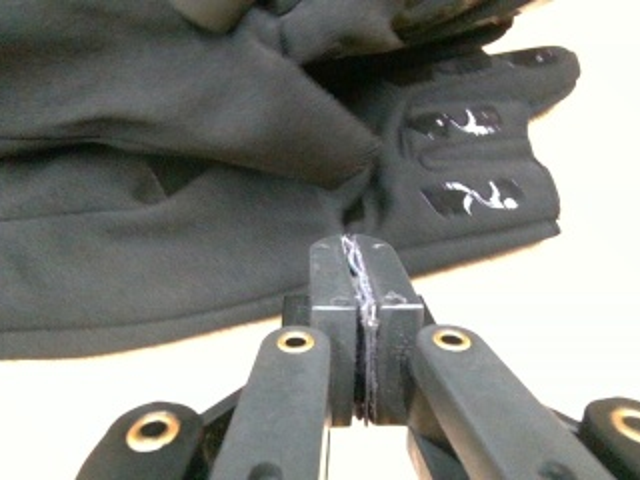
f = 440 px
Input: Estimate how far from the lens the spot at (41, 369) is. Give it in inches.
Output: approx. 5.2 inches
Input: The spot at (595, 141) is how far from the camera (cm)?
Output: approx. 18.0 centimeters
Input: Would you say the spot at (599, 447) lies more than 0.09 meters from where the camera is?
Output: no
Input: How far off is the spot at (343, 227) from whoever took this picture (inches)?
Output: approx. 6.0 inches
